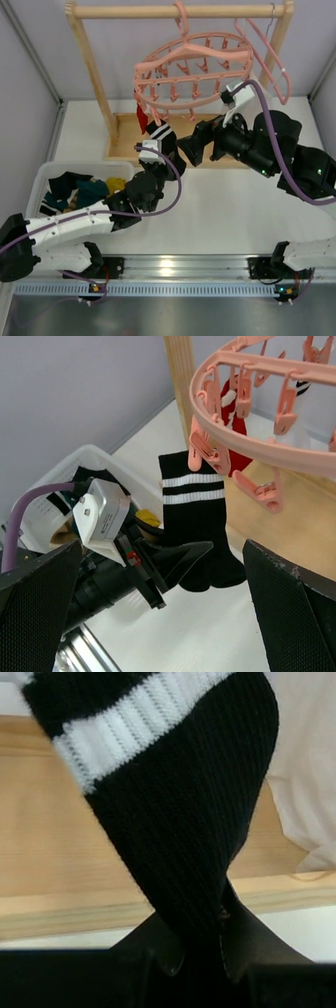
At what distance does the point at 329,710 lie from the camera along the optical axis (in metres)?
0.416

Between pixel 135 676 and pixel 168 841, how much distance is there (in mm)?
30

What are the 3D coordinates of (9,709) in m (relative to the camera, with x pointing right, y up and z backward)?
(-0.201, 0.166, -0.547)

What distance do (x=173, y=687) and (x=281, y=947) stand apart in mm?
54

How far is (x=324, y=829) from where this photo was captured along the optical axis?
0.462m

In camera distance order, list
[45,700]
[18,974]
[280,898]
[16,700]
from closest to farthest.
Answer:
[18,974], [45,700], [280,898], [16,700]

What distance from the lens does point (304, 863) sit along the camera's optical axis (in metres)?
0.457

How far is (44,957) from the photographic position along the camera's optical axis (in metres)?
0.036

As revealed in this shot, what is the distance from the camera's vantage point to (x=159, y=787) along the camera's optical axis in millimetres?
79

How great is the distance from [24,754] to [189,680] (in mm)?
449

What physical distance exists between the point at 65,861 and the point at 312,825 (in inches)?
10.73

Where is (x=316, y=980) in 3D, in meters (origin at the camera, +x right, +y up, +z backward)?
(0.011, -0.011, -0.032)

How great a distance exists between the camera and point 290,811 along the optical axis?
501 mm

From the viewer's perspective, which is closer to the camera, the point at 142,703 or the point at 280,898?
the point at 142,703

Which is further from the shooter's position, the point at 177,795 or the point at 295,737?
the point at 295,737

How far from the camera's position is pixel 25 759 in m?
0.495

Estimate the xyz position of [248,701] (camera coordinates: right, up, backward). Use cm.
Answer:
(2.0, 3.5, -10.3)

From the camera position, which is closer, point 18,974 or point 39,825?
point 18,974

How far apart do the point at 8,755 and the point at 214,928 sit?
46.0 centimetres

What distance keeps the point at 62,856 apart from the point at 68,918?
0.085 meters

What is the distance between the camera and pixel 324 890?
426mm

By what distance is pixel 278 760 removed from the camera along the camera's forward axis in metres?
0.509

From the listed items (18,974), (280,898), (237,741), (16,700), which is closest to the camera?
(18,974)
